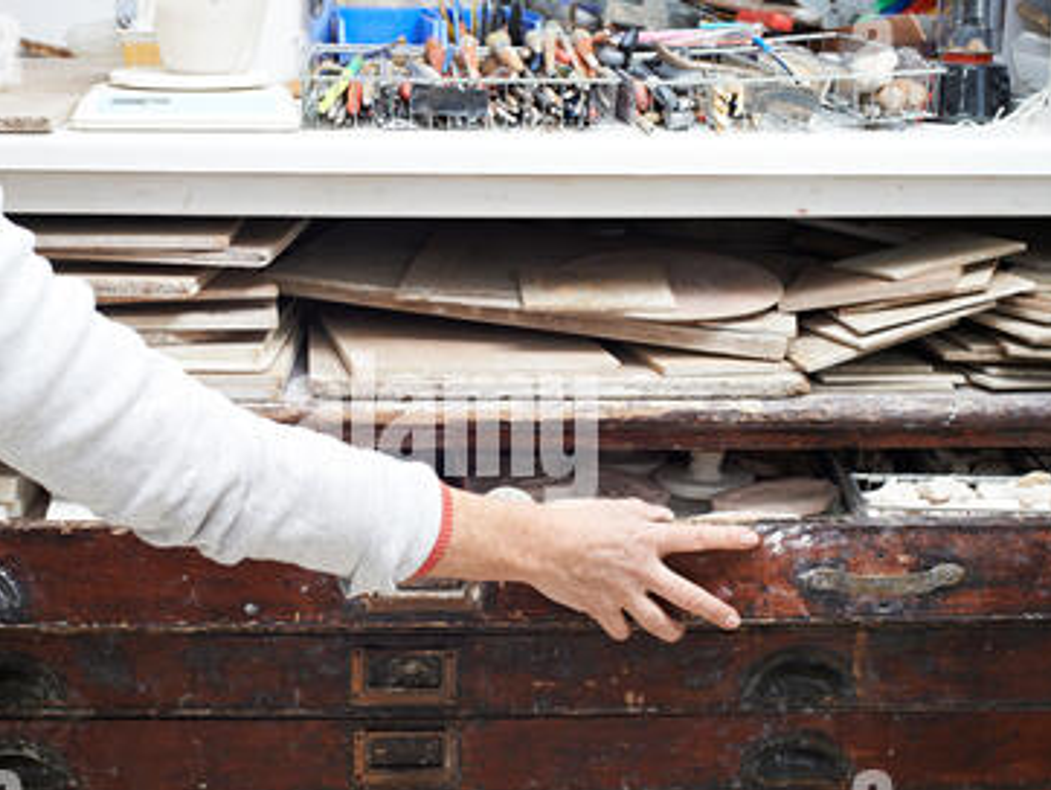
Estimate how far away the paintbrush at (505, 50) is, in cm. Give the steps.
Edges: (493, 31), (515, 76)
Actual span parallel to the image plane ≈ 5.0 cm
Span in pixels = √((515 - 493)² + (76 - 31)²) = 50 px
Focal length ≈ 1780 px
Depth = focal length × actual span / span in pixels = 1780 × 5.0 / 50 = 178.0 cm
